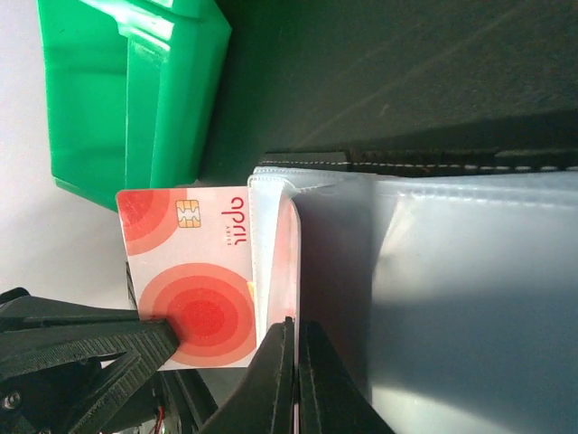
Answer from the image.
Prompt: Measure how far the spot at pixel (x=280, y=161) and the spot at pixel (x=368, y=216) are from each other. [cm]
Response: 5.7

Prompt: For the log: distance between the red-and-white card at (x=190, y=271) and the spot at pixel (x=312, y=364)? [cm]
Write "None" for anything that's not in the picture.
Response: 8.9

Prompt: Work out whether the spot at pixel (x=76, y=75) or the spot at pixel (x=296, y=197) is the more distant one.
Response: spot at pixel (x=76, y=75)

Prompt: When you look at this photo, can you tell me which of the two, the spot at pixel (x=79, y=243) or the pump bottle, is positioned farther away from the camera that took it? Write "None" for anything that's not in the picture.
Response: None

